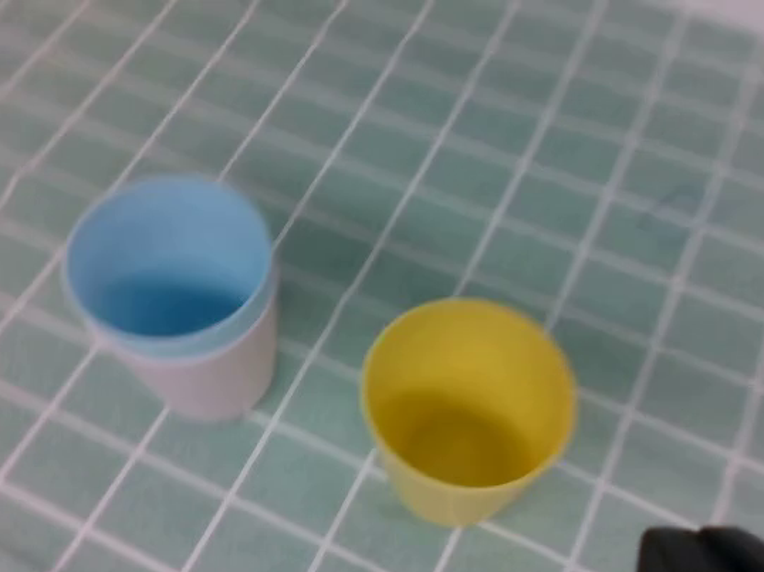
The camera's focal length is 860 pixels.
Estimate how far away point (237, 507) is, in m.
0.38
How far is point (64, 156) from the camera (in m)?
0.47
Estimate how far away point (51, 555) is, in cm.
36.6
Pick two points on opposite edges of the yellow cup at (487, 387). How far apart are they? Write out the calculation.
Physical size ≈ 8.0 cm
Endpoints: (382, 457), (554, 343)
Size in pixels = √((554 − 382)² + (457 − 343)²) = 206 px
